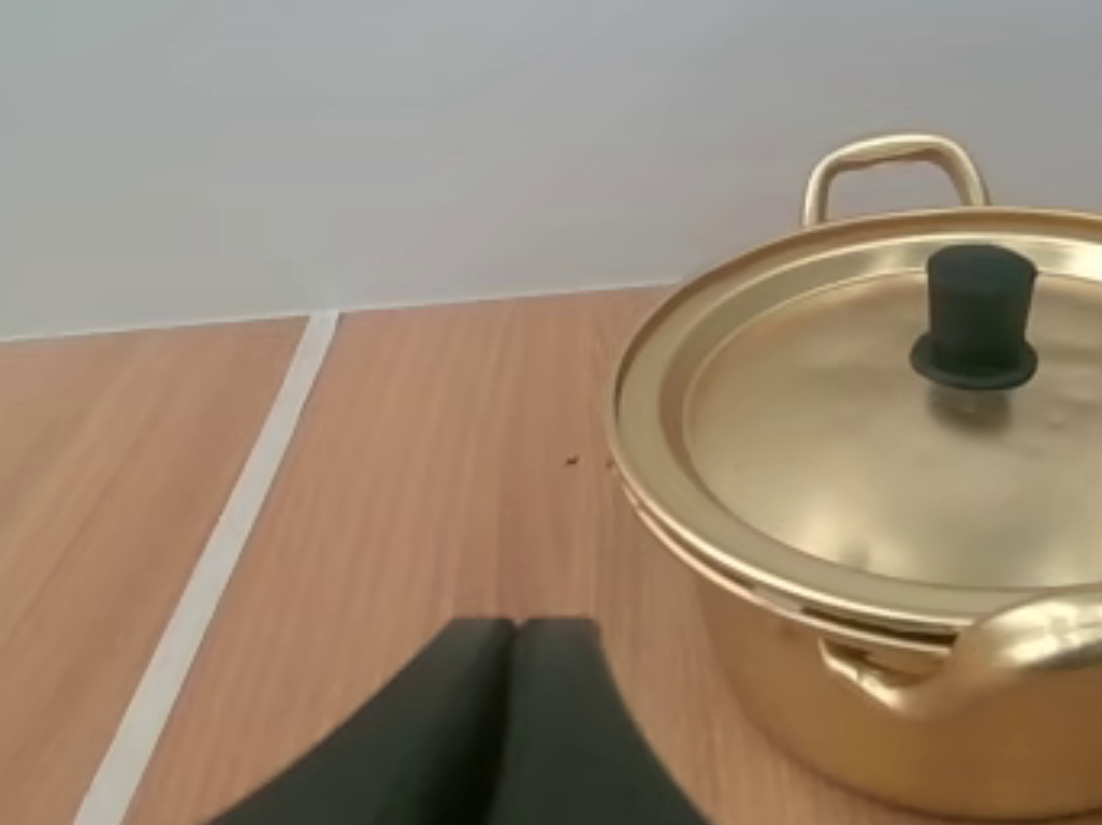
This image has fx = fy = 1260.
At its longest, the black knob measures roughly 1.2 inches.
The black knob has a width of 0.8 inches.
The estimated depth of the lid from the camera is 10.3 inches.
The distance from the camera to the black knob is 10.4 inches.
